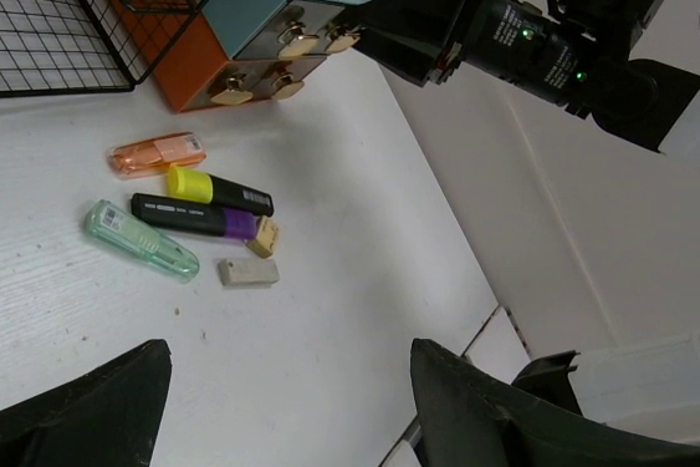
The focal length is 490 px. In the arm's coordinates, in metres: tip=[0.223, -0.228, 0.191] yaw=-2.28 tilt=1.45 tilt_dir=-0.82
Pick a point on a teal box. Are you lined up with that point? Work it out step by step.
Teal box: pixel (248, 20)
Spot straight below the gripper: (64, 448)
Gap right in the image ≈ 0.018 m
Gap up in the image ≈ 0.279 m
Image right, in the arm's axes = (cos(yaw), sin(yaw)) = (cos(-2.28), sin(-2.28)) = (-0.651, -0.759)
Image up, in the arm's axes = (-sin(yaw), cos(yaw)) = (0.759, -0.651)
Move = gap right × image right + gap up × image up = 0.018 × (-0.651, -0.759) + 0.279 × (0.759, -0.651) = (0.200, -0.195) m
Goal = tip + move = (0.223, -0.228) + (0.200, -0.195) = (0.423, -0.423) m
Distance to move = √(0.200² + (-0.195)²) = 0.279 m
Lined up (within 0.02 m)? 0.279 ≥ 0.02, so no
